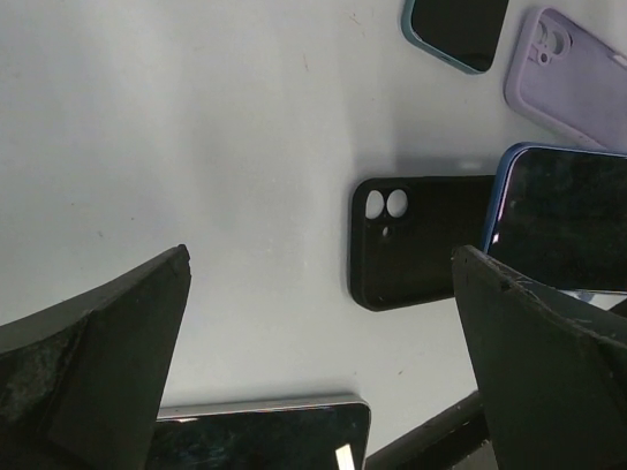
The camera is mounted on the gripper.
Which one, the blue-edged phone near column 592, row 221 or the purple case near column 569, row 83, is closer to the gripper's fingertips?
blue-edged phone
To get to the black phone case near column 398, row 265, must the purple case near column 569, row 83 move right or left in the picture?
left
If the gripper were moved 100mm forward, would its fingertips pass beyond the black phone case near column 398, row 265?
Yes.
